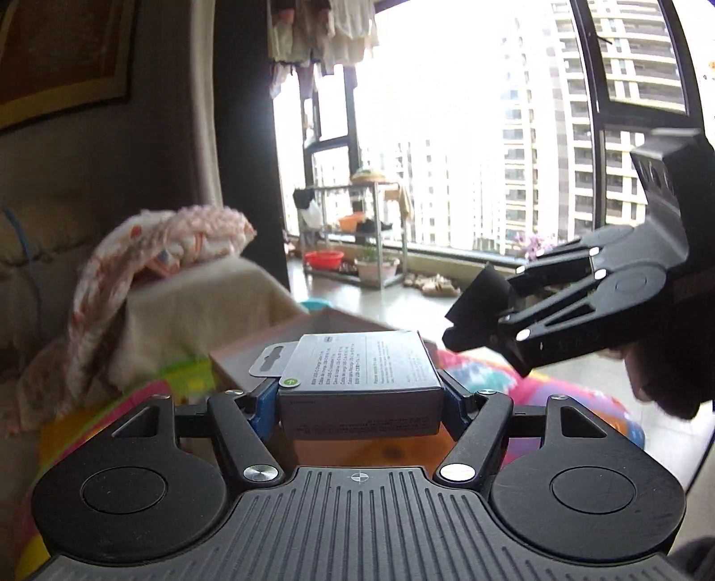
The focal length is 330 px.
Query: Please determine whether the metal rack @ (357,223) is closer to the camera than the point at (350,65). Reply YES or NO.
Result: NO
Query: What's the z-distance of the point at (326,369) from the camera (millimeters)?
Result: 123 mm
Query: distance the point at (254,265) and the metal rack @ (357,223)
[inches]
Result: 76.7 in
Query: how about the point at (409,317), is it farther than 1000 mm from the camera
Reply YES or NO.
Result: YES
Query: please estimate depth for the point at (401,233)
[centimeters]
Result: 248.4 cm
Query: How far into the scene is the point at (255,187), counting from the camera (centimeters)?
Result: 108.6 cm
